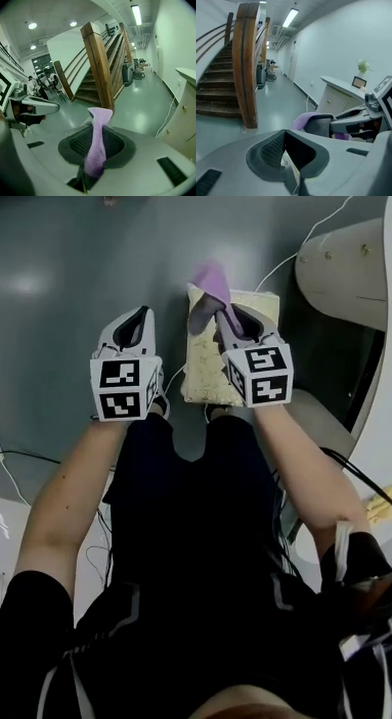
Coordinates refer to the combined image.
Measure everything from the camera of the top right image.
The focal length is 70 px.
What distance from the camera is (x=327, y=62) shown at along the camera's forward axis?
1205 millimetres

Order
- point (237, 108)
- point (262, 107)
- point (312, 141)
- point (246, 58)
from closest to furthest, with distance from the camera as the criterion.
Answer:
point (312, 141)
point (246, 58)
point (237, 108)
point (262, 107)

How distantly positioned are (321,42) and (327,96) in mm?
1446

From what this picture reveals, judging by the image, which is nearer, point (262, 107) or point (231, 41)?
point (262, 107)

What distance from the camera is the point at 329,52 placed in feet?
3.69

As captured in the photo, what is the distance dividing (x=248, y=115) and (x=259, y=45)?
1.12m

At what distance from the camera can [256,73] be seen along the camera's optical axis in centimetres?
152.6

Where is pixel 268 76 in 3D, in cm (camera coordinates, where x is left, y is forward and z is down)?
(94.1, 240.1, -82.4)

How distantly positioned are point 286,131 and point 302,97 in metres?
1.83

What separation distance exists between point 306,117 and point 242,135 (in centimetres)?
87.9

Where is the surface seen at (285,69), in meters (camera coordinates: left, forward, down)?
(0.532, 4.099, -1.800)

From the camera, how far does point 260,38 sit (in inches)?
35.97

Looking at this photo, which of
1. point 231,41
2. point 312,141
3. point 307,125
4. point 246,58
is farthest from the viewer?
point 231,41

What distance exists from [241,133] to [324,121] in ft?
3.12

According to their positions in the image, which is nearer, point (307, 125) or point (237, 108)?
point (307, 125)

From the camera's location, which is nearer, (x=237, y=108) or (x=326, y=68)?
(x=237, y=108)

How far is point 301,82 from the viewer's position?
2233mm

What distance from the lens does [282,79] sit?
317.7cm

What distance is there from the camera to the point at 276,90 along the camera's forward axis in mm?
1977

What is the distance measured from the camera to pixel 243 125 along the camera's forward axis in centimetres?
70.9

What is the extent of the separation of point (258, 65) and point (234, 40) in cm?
136.6

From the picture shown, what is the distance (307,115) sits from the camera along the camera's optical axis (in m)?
0.20

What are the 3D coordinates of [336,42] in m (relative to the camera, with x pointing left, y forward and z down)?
(-0.788, 0.944, -0.980)
